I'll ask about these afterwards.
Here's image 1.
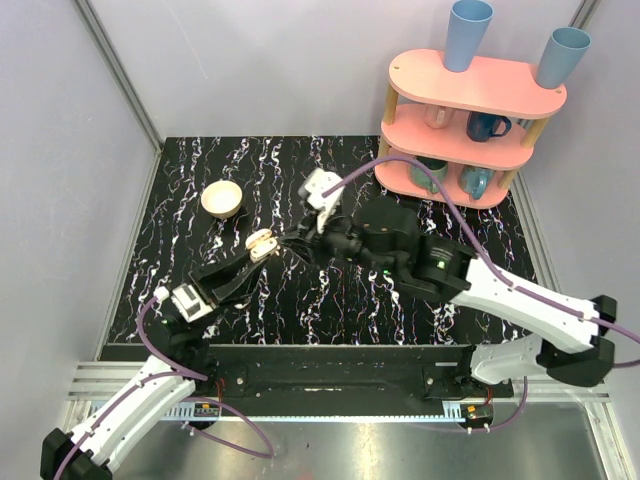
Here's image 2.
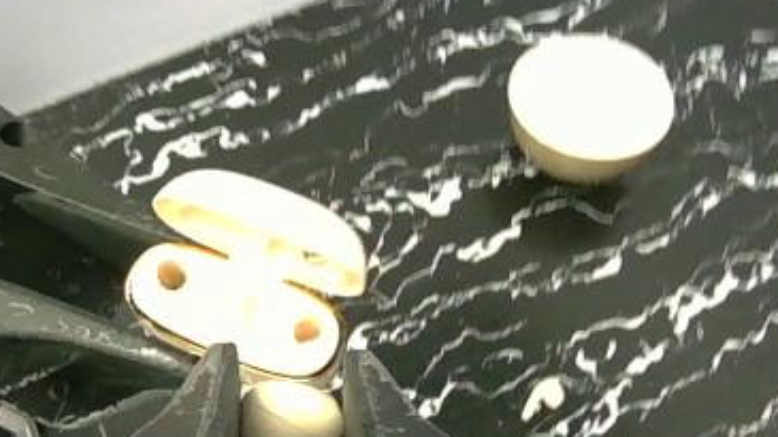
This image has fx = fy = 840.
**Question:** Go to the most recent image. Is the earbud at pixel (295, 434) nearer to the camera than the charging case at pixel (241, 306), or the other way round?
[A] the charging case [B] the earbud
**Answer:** [B] the earbud

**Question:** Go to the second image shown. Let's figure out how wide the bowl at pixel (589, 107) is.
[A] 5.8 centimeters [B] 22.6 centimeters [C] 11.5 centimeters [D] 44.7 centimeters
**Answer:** [C] 11.5 centimeters

